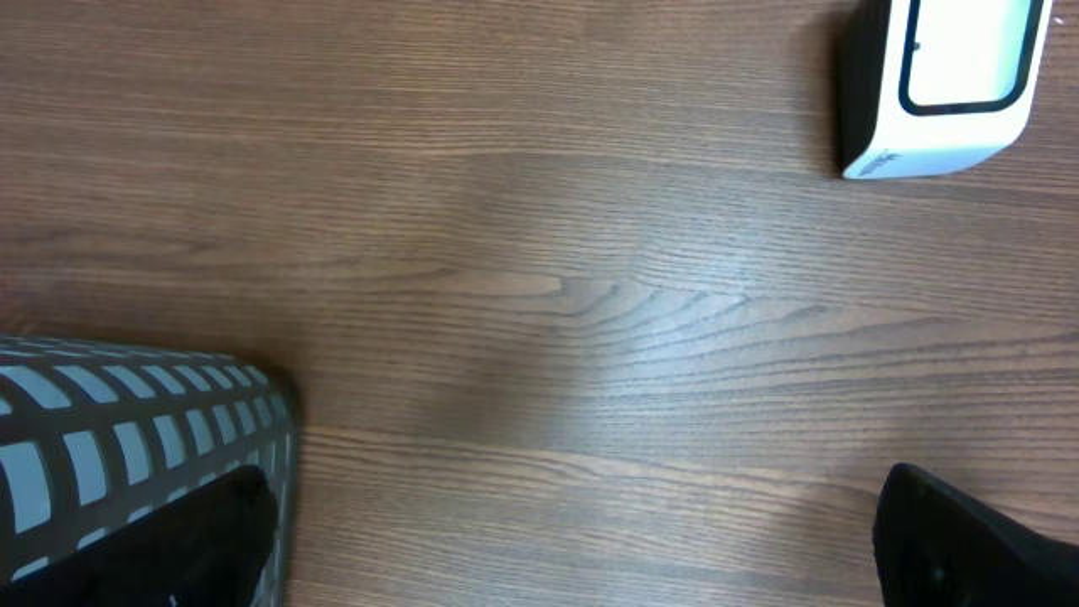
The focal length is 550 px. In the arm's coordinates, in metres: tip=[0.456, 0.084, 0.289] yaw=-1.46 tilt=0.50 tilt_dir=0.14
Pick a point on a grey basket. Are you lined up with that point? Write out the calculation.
Grey basket: at (132, 420)
Spot straight below the gripper: (545, 371)
Gap right in the picture ≈ -0.156 m
Gap up in the picture ≈ -0.007 m
Picture right, in the arm's axes = (cos(yaw), sin(yaw)) = (cos(-1.46), sin(-1.46)) = (0.111, -0.994)
Picture up, in the arm's axes = (-sin(yaw), cos(yaw)) = (0.994, 0.111)
Move = gap right · picture right + gap up · picture up = -0.156 · (0.111, -0.994) + (-0.007) · (0.994, 0.111) = (-0.024, 0.154) m
New position = tip + move = (0.456, 0.084) + (-0.024, 0.154) = (0.432, 0.238) m
Length of the move = √((-0.024)² + 0.154²) = 0.156 m
Lined up (within 0.02 m)? 0.156 ≥ 0.02, so no
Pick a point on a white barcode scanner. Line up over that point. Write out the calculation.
White barcode scanner: at (938, 56)
Spot straight below the gripper: (545, 371)
Gap right in the picture ≈ 0.222 m
Gap up in the picture ≈ 0.189 m
Picture right, in the arm's axes = (cos(yaw), sin(yaw)) = (cos(-1.46), sin(-1.46)) = (0.111, -0.994)
Picture up, in the arm's axes = (-sin(yaw), cos(yaw)) = (0.994, 0.111)
Move = gap right · picture right + gap up · picture up = 0.222 · (0.111, -0.994) + 0.189 · (0.994, 0.111) = (0.213, -0.200) m
New position = tip + move = (0.456, 0.084) + (0.213, -0.200) = (0.669, -0.116) m
Length of the move = √(0.213² + (-0.200)²) = 0.292 m
Lined up already (within 0.02 m)? 0.292 ≥ 0.02, so no
